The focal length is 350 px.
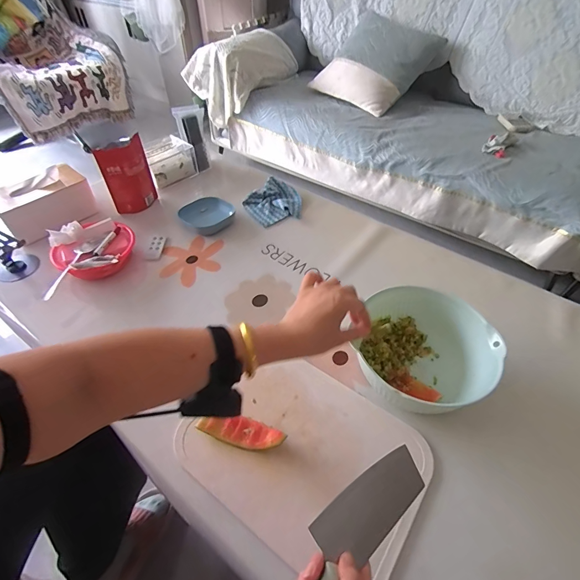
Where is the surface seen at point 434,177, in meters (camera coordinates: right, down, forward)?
(0.534, -0.416, 1.310)

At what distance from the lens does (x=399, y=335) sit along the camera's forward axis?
0.669 meters

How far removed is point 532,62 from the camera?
1415 mm

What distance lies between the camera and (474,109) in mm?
1564

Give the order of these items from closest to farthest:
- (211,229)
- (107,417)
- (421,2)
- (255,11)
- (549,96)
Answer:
(107,417) → (211,229) → (549,96) → (421,2) → (255,11)

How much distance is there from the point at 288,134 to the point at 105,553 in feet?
5.142

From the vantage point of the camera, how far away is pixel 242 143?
1.813 metres

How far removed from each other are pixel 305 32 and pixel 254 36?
1.133 feet

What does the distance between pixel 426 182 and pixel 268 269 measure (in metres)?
0.838

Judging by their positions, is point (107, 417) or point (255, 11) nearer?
point (107, 417)

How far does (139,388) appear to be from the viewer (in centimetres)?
33.3

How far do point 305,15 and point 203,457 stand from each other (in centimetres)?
217.7

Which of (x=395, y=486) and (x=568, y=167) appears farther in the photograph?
(x=568, y=167)

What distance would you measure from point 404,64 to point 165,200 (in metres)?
1.200

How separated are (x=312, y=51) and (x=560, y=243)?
5.065ft

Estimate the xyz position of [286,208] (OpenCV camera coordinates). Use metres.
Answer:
(-0.008, -0.221, 0.968)

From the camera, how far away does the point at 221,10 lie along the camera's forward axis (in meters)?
2.054

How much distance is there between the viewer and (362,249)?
34.18 inches

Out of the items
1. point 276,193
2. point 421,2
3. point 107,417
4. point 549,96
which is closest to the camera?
point 107,417

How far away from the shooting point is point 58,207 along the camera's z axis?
915 mm

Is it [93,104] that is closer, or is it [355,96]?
[355,96]

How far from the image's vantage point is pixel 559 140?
1.337 m

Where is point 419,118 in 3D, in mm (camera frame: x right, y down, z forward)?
(543, -722, 1490)
